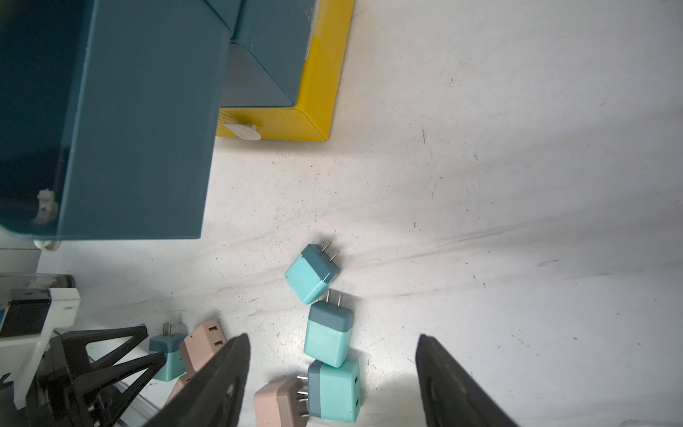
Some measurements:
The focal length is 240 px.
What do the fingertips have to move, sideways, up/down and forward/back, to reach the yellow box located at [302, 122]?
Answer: left by 32 millimetres, up by 57 millimetres, forward by 188 millimetres
